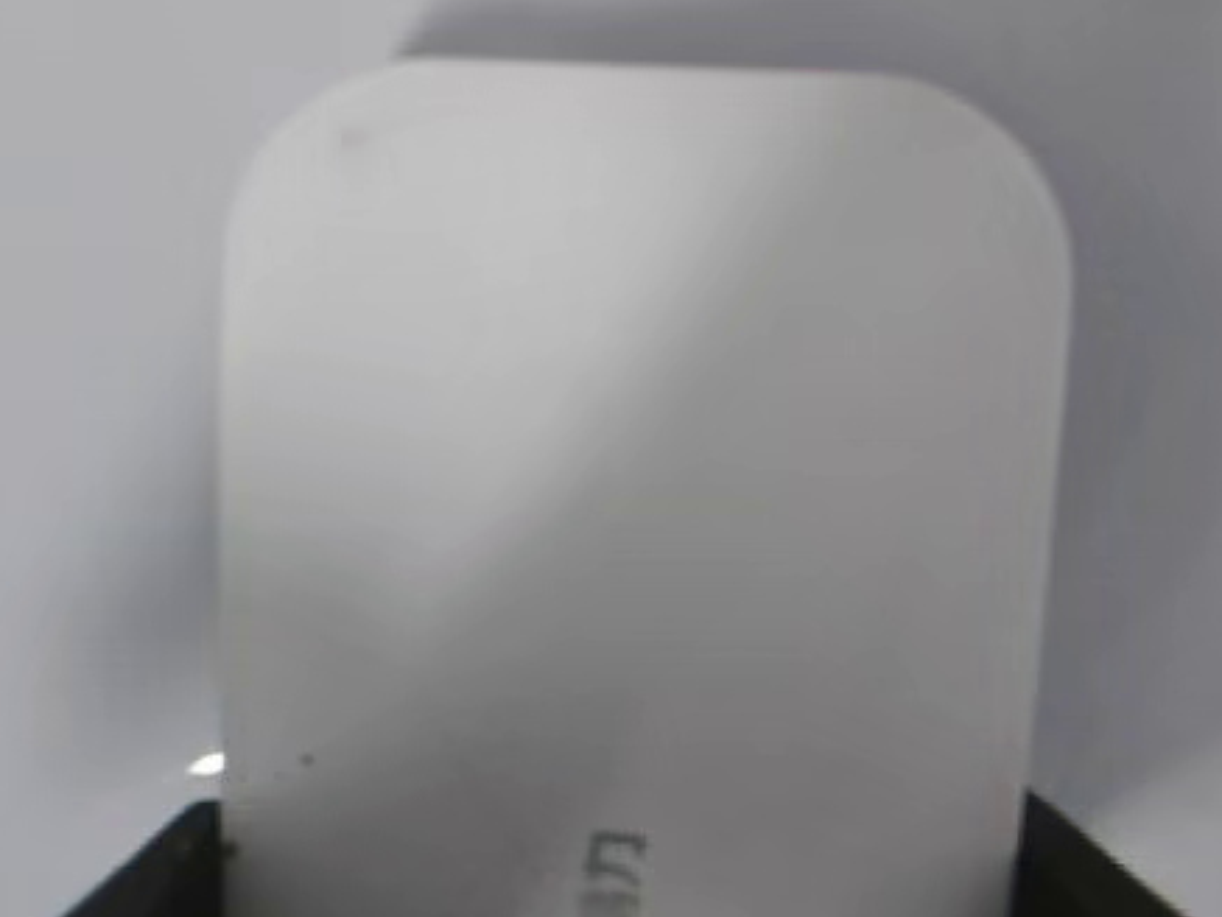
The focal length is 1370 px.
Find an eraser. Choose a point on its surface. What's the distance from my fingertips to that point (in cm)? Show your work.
Where the fingertips would meet: pixel (603, 885), depth ~ 12.1 cm
Eraser: pixel (638, 622), depth ~ 10.0 cm
Forward = object depth - fingertip depth = 10.0 - 12.1 = -2.1 cm
Right of the fingertips ~ 0.3 cm
Down from the fingertips ~ -2.4 cm
Distance = sqrt(forward**2 + right**2 + down**2) = sqrt((-2.1)**2 + 0.3**2 + (-2.4)**2) = 3.2 cm
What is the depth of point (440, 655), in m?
0.101
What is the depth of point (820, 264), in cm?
9.5
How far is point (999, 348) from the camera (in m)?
0.096
